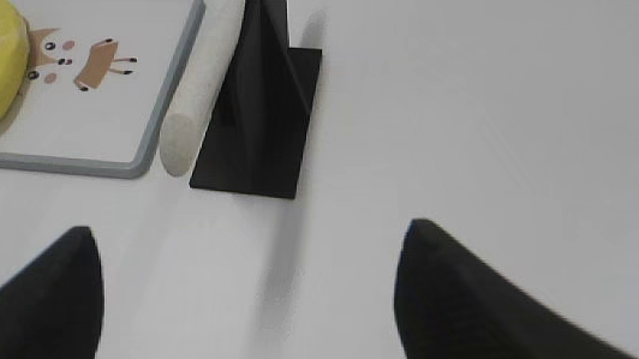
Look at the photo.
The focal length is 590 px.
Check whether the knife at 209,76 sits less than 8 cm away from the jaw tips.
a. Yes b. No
b. No
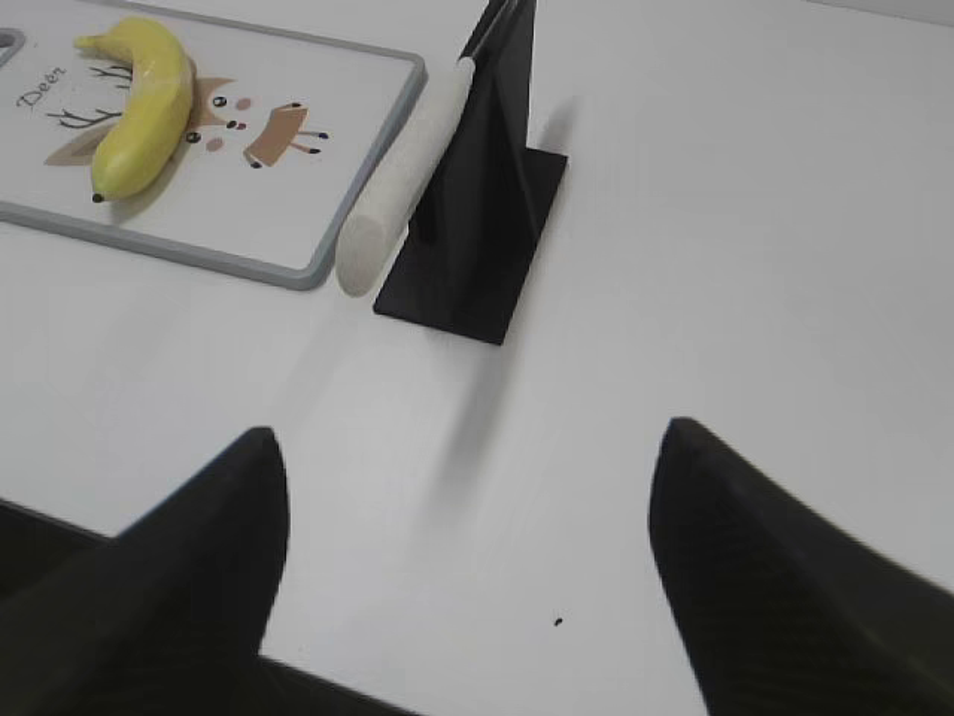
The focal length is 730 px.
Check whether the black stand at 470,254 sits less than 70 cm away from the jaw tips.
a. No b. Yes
b. Yes
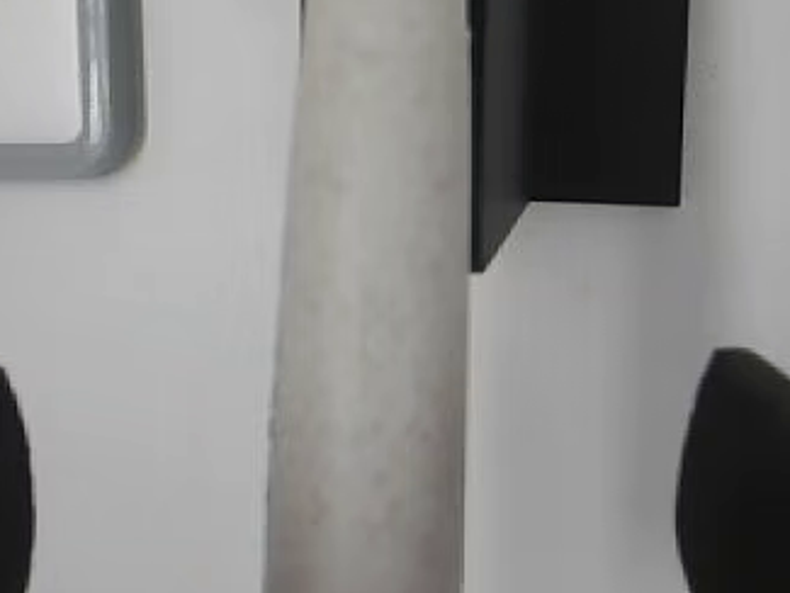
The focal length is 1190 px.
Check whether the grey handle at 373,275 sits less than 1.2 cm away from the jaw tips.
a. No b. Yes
a. No
